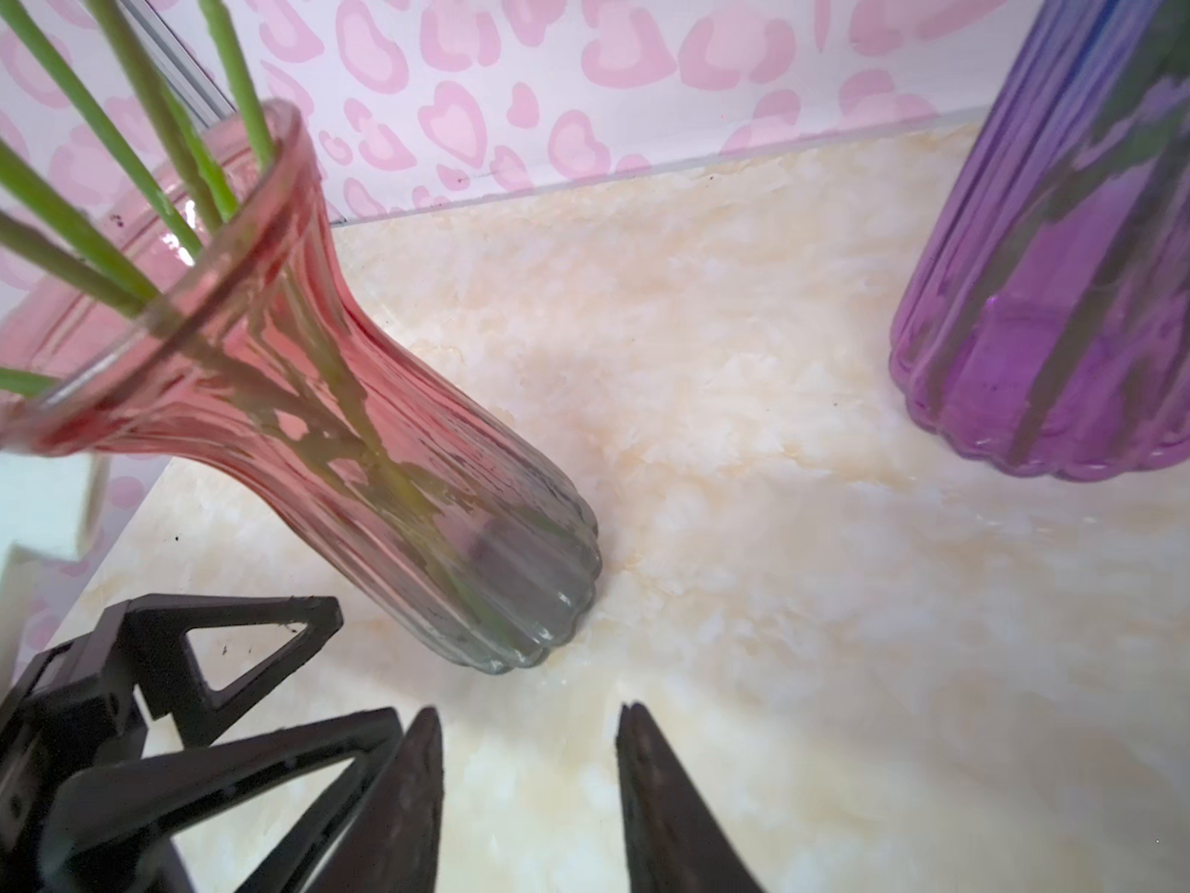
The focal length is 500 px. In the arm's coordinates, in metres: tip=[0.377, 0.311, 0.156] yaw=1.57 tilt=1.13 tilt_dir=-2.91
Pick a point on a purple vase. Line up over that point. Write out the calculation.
Purple vase: at (1069, 324)
Spot straight below the gripper: (677, 780)
Offset right in the picture ≈ 0.155 m
Offset up in the picture ≈ 0.105 m
Picture right, in the arm's axes = (cos(yaw), sin(yaw)) = (cos(1.57), sin(1.57)) = (0.001, 1.000)
Picture up, in the arm's axes = (-sin(yaw), cos(yaw)) = (-1.000, 0.001)
Move = offset right × picture right + offset up × picture up = 0.155 × (0.001, 1.000) + 0.105 × (-1.000, 0.001) = (-0.105, 0.155) m
New position = tip + move = (0.377, 0.311) + (-0.105, 0.155) = (0.272, 0.466) m
Distance to move = √((-0.105)² + 0.155²) = 0.187 m
Lined up already (within 0.02 m)? 0.187 ≥ 0.02, so no
